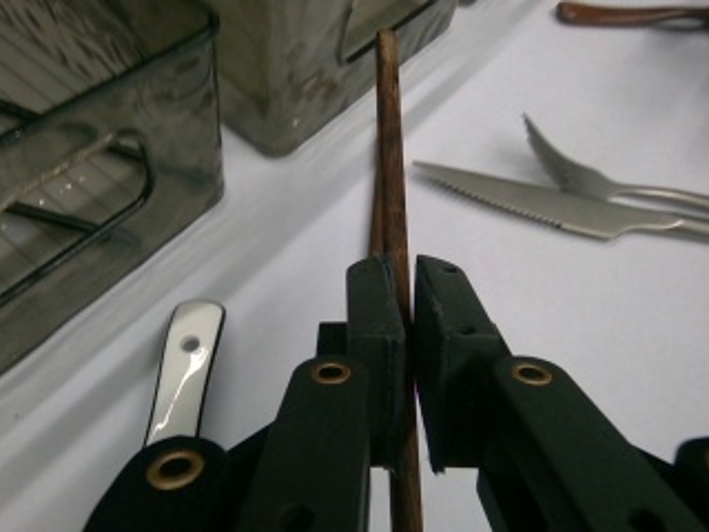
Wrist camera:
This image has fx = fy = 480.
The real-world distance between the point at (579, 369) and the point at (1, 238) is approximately 8.6 inches.
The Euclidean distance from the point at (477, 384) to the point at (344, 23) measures 6.0 inches.
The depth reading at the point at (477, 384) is 2.9 inches.
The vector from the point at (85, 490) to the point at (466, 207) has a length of 6.9 inches.
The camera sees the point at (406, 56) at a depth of 9.8 inches.
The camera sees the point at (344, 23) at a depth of 7.0 inches.
